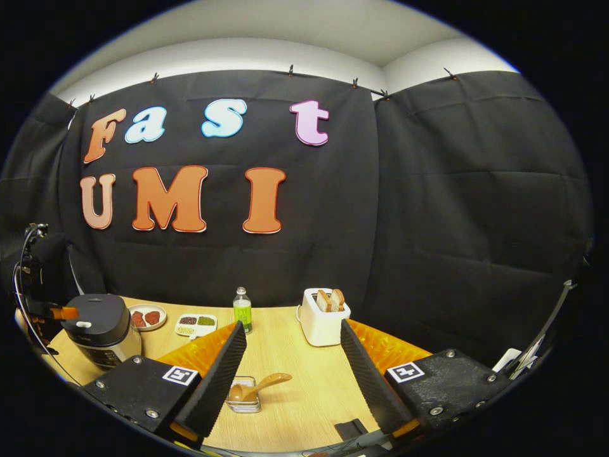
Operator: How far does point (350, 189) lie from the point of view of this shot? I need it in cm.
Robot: About 94.4cm.
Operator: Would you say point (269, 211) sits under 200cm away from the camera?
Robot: Yes.
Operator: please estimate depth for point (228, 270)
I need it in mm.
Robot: About 846mm.
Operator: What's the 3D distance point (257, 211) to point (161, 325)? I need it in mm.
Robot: About 689mm.
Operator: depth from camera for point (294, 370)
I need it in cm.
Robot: About 44.5cm.
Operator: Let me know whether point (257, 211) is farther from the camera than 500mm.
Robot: Yes.
